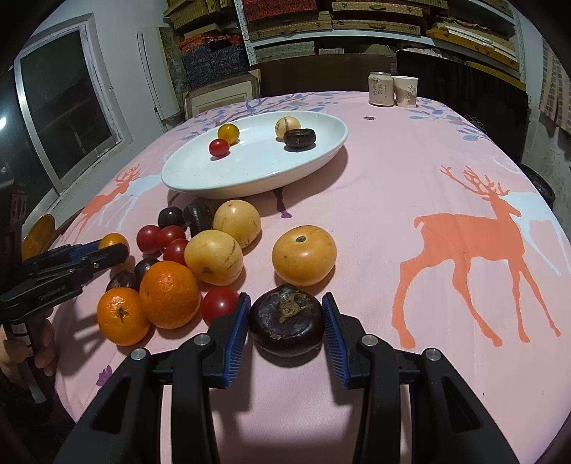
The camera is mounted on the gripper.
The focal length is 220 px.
Prompt: In a depth visualization where nearer surfaces are drawn brighter, which would appear brighter, the paper cup or the dark wrinkled fruit at pixel column 286, row 323?
Response: The dark wrinkled fruit

Prompt: If the paper cup should be pushed away from the dark wrinkled fruit at pixel column 286, row 323, do the fingers go on its right or left side in the camera image?
Response: Left

Prompt: Which side of the paper cup needs a block so the dark wrinkled fruit at pixel column 286, row 323 can't slide sideways into it, right or left, from the camera's view?
Response: Left

Prompt: A robot ignoring depth compares the image sizes of the paper cup and the dark wrinkled fruit at pixel column 286, row 323. Would it overestimate or underestimate the true size of the paper cup relative to the dark wrinkled fruit at pixel column 286, row 323?
Response: Underestimate

